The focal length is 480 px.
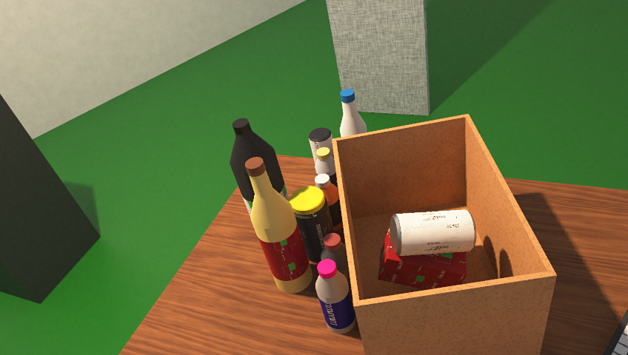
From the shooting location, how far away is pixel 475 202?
0.935 meters

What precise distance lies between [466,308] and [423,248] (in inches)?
4.65

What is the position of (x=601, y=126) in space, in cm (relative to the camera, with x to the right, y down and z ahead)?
(148.2, -26.1, 247.4)

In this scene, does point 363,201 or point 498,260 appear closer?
point 498,260

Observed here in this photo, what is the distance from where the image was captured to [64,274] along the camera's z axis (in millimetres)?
2382

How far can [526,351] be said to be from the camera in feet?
2.377

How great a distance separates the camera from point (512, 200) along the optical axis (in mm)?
716

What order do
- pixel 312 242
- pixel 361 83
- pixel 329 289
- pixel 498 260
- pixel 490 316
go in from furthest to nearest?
pixel 361 83 > pixel 312 242 > pixel 498 260 > pixel 329 289 > pixel 490 316

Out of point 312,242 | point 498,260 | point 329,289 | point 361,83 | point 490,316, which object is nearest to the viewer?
point 490,316

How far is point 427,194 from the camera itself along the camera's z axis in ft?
3.327

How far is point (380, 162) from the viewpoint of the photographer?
0.953 m

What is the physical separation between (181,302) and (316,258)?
0.287 meters

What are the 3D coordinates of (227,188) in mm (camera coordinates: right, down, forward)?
(-481, 60, 2677)

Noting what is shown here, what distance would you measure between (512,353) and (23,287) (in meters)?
2.213

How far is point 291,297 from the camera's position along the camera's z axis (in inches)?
36.57

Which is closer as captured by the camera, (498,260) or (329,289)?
(329,289)

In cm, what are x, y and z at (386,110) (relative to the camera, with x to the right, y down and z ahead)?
(43.9, -40.7, 291.7)

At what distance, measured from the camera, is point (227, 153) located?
9.627ft

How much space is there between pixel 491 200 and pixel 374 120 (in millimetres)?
2117

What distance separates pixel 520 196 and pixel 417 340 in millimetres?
475

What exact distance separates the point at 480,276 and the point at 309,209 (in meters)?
0.337

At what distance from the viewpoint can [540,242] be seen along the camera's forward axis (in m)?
0.915
